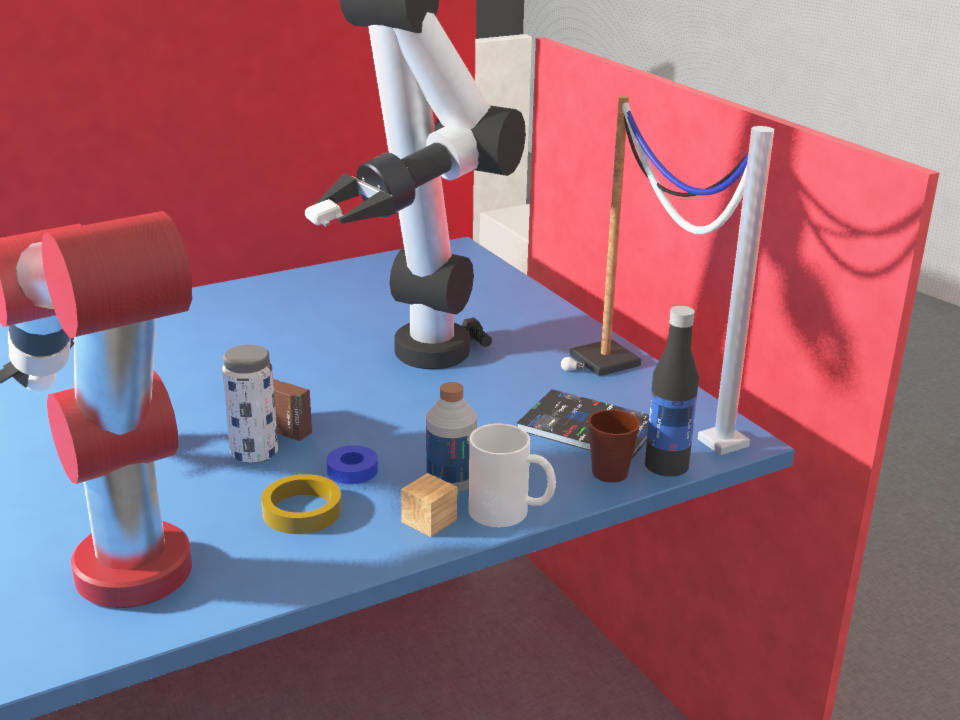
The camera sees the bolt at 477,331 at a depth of 6 ft.
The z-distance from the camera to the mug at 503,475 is 5 ft.
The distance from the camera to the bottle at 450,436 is 5 ft.
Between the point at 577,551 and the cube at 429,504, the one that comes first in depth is the cube at 429,504.
